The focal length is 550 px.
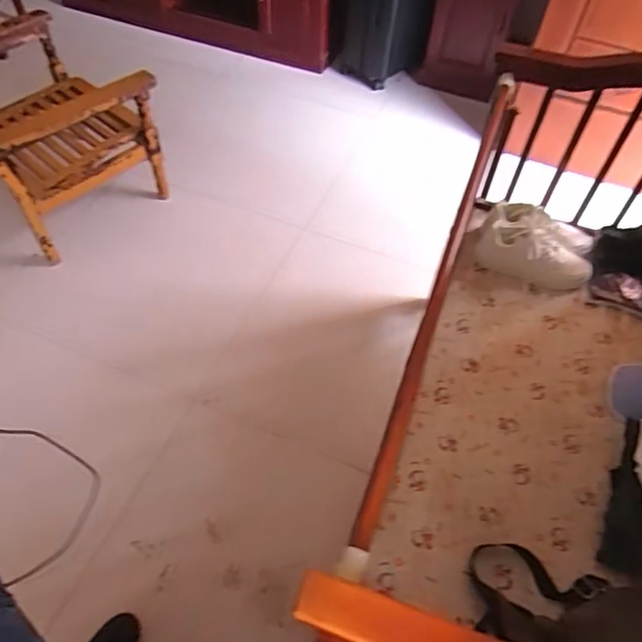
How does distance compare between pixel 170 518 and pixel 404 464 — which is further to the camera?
pixel 170 518

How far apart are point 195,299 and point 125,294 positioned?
0.264 meters

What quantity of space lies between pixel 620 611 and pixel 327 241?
1484mm

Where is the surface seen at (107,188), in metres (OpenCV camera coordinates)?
(-0.838, -0.522, 2.151)

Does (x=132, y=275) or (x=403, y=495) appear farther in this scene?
(x=132, y=275)

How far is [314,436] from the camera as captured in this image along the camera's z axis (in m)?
1.635

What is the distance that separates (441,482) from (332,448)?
0.580 metres

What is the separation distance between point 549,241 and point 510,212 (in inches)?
4.66

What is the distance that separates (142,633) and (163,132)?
1907 millimetres

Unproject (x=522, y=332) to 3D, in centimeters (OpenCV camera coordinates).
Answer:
(46.5, 2.6, 127.0)

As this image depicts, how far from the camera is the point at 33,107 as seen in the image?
194.5 centimetres

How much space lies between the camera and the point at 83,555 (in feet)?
4.502

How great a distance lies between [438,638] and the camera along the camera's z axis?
51.2 centimetres

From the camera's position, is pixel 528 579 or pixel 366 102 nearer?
pixel 528 579

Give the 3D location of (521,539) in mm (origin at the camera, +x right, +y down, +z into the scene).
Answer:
(361, 393, 1002)

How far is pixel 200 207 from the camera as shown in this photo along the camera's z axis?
2.175 meters

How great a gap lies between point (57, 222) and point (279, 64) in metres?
1.299

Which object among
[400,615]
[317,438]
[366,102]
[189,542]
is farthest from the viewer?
[366,102]

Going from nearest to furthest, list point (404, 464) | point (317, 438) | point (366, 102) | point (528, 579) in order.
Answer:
point (528, 579), point (404, 464), point (317, 438), point (366, 102)

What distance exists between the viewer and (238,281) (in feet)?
6.866

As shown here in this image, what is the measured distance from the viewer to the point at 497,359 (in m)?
1.235

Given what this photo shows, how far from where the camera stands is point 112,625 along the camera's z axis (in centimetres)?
131.2

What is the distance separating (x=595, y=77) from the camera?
3.822 feet
